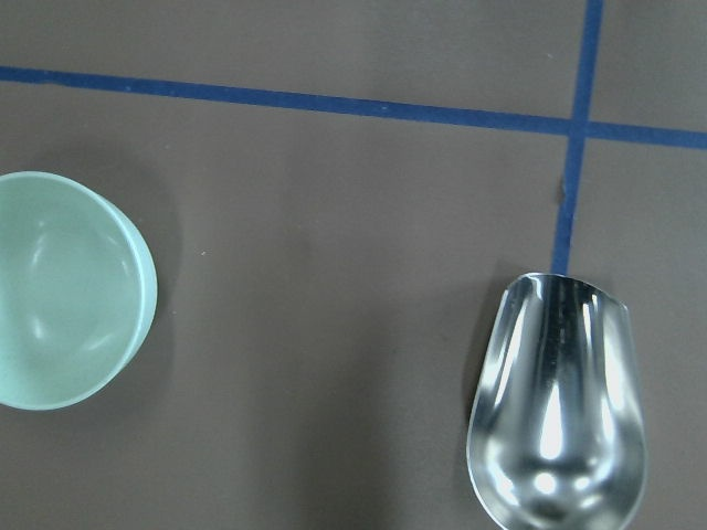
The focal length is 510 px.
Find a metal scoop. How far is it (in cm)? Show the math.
Pixel: (556, 442)
Endpoints: (474, 401), (639, 401)
Size in the image = 639 - 474 = 165 px
Physical size: about 9.4 cm
Distance = focal length * physical size / size in the image = 510 * 9.4 / 165 = 29.1 cm
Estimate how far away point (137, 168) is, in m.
0.339
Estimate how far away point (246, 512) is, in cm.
33.8
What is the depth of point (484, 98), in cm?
31.4
